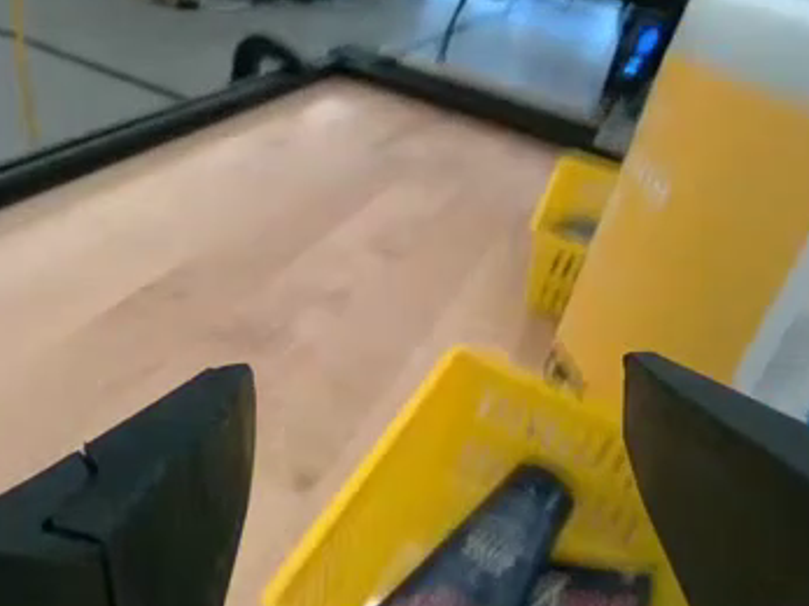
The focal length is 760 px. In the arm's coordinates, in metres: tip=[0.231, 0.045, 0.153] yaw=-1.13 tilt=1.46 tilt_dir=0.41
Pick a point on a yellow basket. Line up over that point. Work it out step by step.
Yellow basket: at (486, 418)
Spot straight below the gripper: below the image
Offset right in the image ≈ 0.067 m
Offset up in the image ≈ 0.159 m
Image right, in the arm's axes = (cos(yaw), sin(yaw)) = (cos(-1.13), sin(-1.13)) = (0.427, -0.904)
Image up, in the arm's axes = (-sin(yaw), cos(yaw)) = (0.904, 0.427)
Move = offset right × image right + offset up × image up = 0.067 × (0.427, -0.904) + 0.159 × (0.904, 0.427) = (0.172, 0.007) m
Target = tip + move = (0.231, 0.045) + (0.172, 0.007) = (0.403, 0.052) m
Distance to move = √(0.172² + 0.007²) = 0.172 m
Lined up already (within 0.02 m)? 0.172 ≥ 0.02, so no
